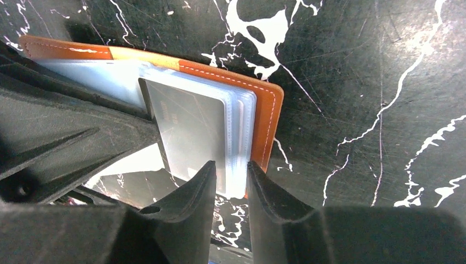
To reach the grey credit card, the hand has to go left.
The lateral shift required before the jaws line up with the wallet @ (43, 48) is 0.111 m left.
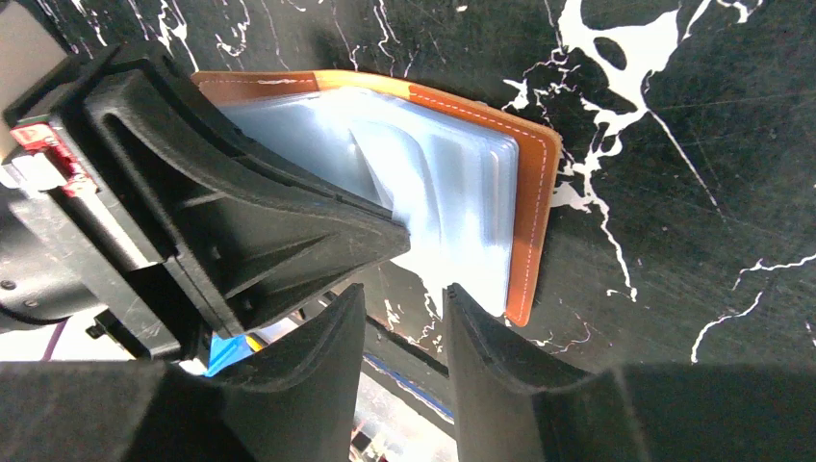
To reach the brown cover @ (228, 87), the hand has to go left.
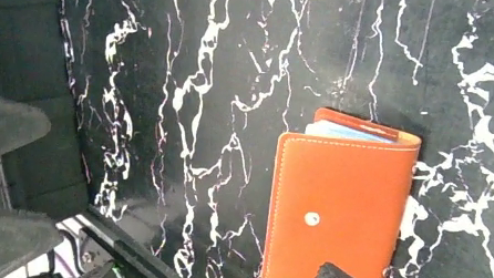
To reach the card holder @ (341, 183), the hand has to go right.
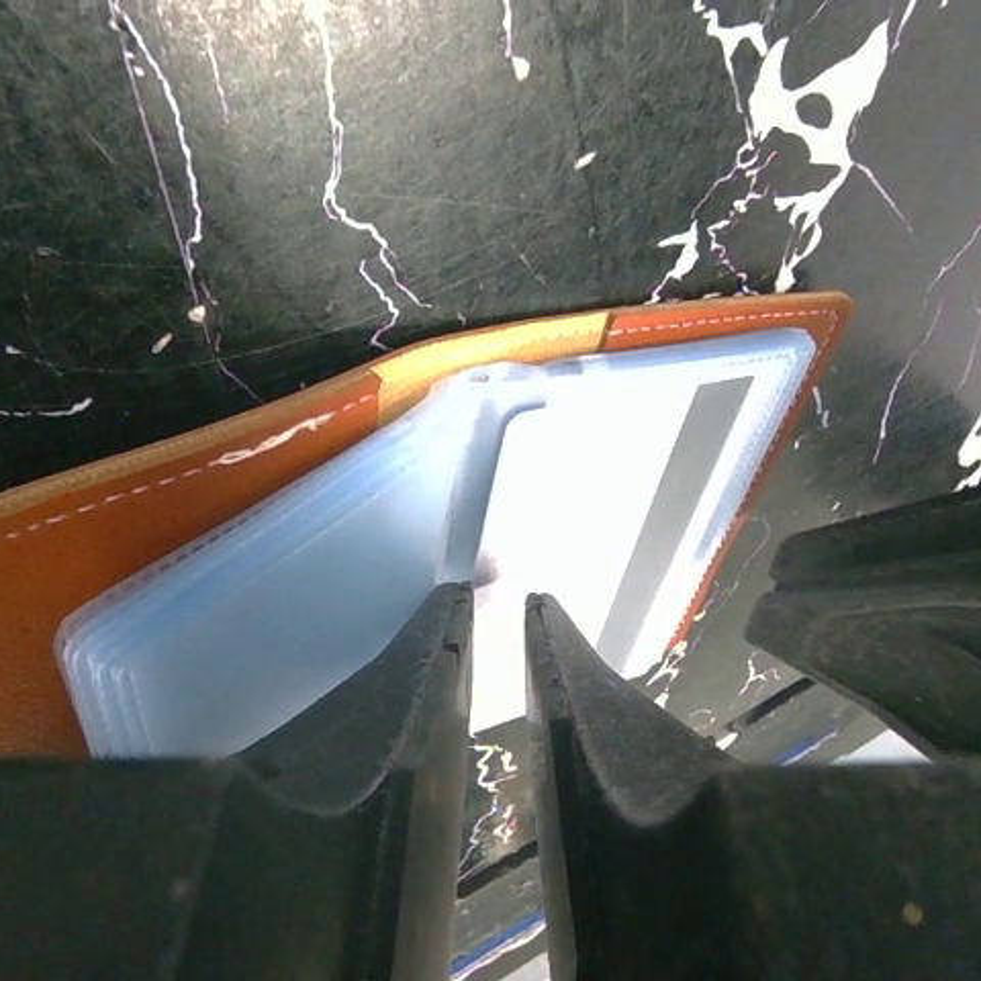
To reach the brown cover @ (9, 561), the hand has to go left.
